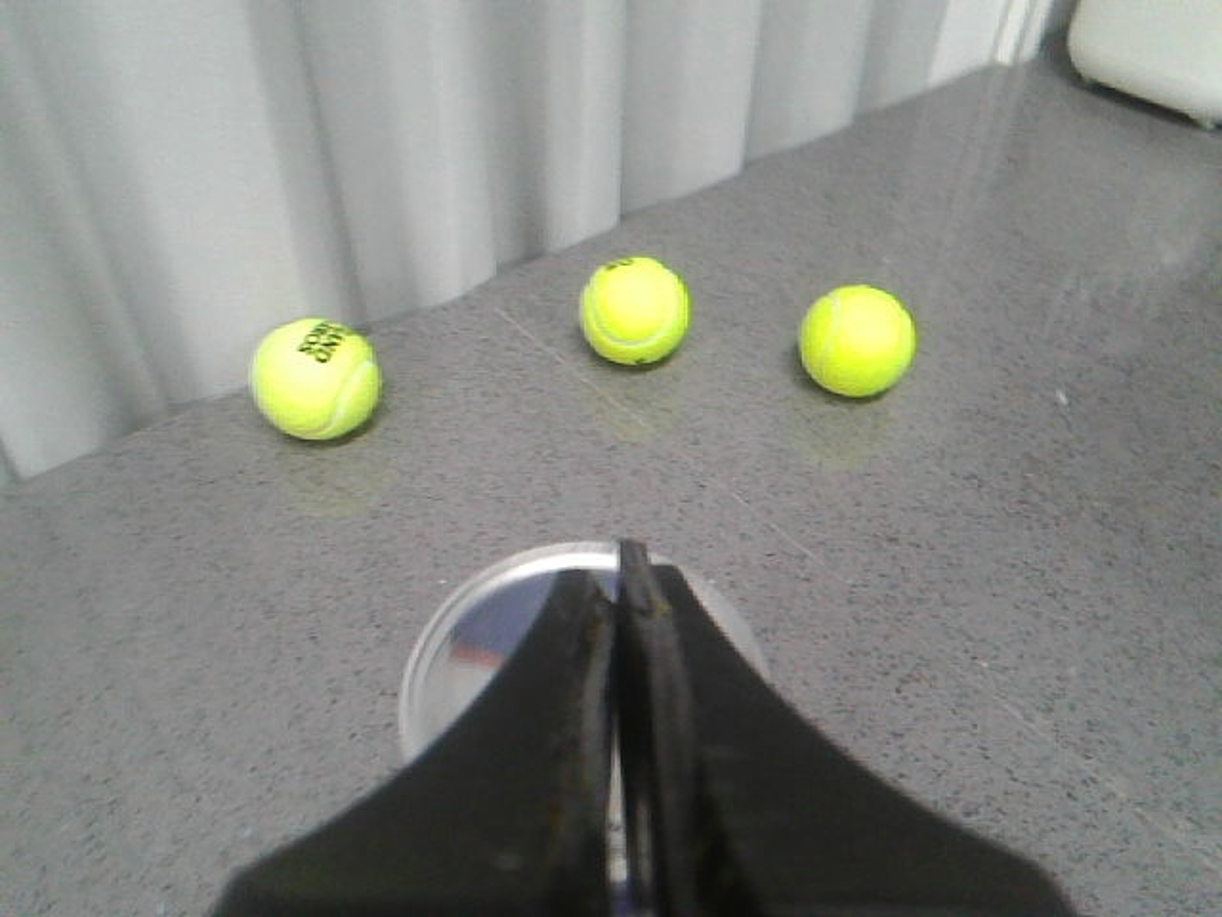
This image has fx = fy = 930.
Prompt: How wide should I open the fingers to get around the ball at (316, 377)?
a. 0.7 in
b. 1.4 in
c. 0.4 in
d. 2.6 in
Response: d

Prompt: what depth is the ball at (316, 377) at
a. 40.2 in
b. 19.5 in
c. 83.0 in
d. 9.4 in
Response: b

